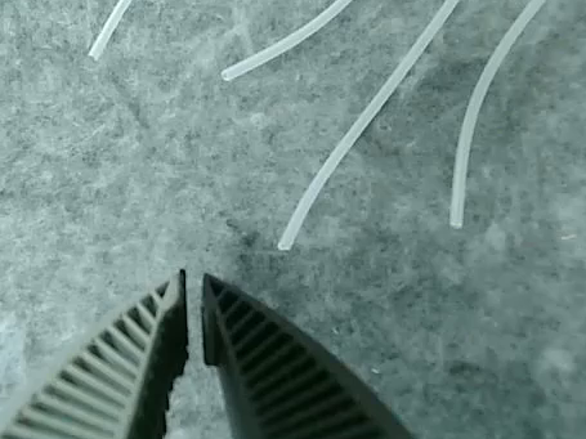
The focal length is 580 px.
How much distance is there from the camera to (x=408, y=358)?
0.15 m

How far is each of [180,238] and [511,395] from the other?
0.301 ft

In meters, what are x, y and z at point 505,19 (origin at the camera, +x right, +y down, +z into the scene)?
(0.057, -0.054, 0.163)

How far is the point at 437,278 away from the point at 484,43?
0.214 ft

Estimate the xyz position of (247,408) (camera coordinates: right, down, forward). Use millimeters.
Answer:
(-7, 31, 93)

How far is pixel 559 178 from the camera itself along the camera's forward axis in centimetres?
15.4

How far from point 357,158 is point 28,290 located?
97 millimetres

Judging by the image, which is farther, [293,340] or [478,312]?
[478,312]

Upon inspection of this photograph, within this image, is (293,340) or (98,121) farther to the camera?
(98,121)

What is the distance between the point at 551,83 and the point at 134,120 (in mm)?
113

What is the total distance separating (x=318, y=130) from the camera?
6.31 inches

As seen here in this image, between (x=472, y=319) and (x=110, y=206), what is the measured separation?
100 millimetres

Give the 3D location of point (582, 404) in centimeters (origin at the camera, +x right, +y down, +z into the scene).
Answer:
(6.8, 4.4, 14.4)

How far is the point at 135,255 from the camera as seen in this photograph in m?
0.16

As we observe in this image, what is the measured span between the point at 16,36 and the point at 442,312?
14.6cm

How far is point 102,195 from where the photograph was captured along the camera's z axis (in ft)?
0.53

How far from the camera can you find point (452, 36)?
6.41 inches

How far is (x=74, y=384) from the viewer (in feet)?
0.32

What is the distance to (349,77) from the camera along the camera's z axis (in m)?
0.16

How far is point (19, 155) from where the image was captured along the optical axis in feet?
0.54
